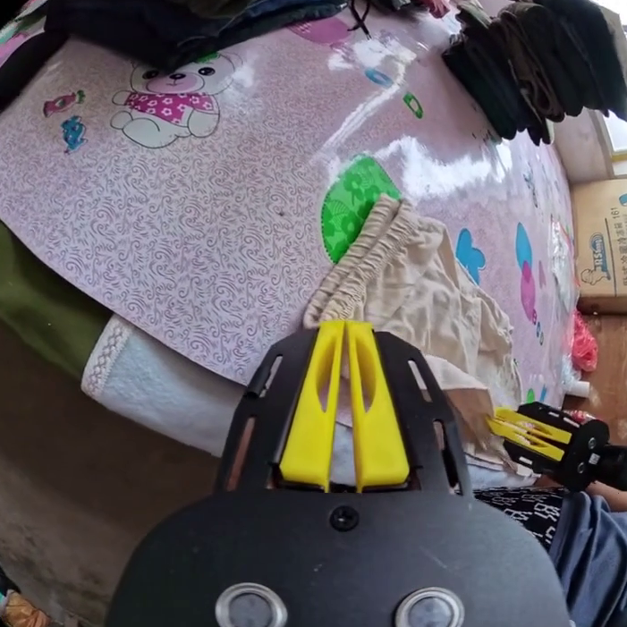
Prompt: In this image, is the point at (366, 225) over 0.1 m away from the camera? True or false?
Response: True

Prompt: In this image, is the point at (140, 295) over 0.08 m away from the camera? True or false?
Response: True

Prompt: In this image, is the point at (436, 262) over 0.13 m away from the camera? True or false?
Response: True

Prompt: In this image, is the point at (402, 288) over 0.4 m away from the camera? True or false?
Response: False

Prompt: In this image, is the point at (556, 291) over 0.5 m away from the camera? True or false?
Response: True

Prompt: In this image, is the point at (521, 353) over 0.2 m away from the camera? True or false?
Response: True

